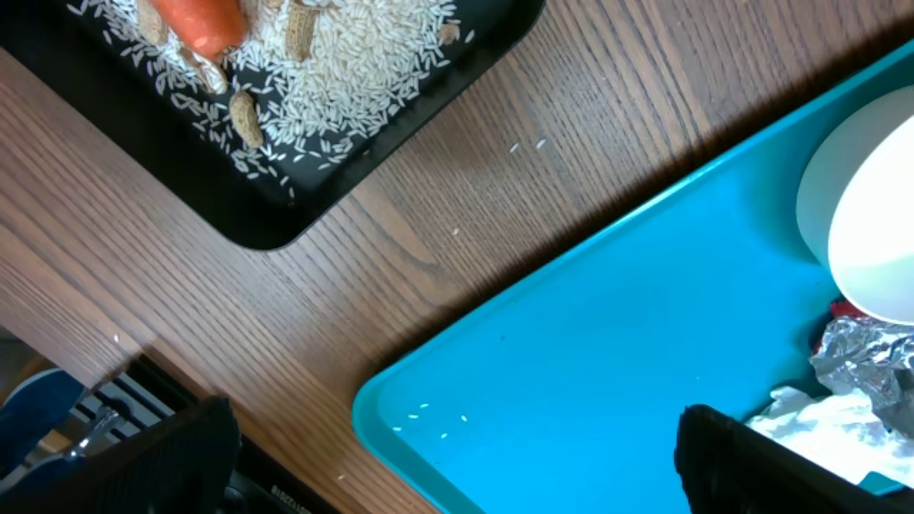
(1) Is the teal tray located at (664, 321) within a radius of 44 centimeters around the gripper fingertips?
Solution: Yes.
(2) The carrot is the target. How far do I shift sideways and vertically to align?
Solution: 10.2 centimeters to the left, 7.6 centimeters up.
(3) Up or down from the gripper's aim in the wrist cam: how far to the black tray located at (52, 37)?
Solution: 7.0 centimeters up.
(4) How far away along the pointing direction is the black tray located at (52, 37) from the gripper fingertips?
Solution: 17.0 centimeters.
(5) what's the forward distance to the carrot from the fingertips along the gripper's pointing direction
Solution: 13.8 centimeters.
(6) Where is the black tray located at (52, 37) left-right relative to the gripper fingers, and how far?
Solution: 19.2 centimeters to the left.
